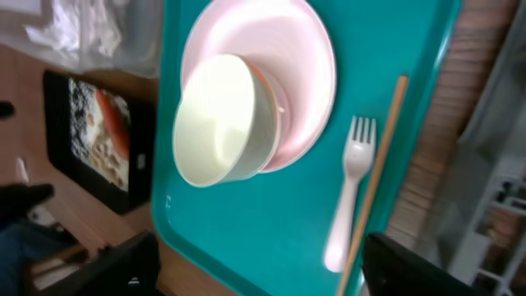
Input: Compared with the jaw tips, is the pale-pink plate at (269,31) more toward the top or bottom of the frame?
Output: Top.
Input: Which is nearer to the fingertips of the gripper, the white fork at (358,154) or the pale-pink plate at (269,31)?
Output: The white fork.
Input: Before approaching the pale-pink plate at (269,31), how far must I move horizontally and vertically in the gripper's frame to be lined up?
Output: 0.7 cm right, then 6.6 cm up.
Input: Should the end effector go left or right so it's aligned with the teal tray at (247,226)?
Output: Left.
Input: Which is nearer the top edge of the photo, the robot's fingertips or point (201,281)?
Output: The robot's fingertips.
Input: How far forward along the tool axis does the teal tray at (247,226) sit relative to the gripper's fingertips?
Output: 18.5 cm.
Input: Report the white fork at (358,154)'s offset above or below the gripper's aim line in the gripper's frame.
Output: 3.4 cm down.
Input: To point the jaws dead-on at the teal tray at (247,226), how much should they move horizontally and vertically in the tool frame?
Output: 1.7 cm left, then 15.3 cm down.
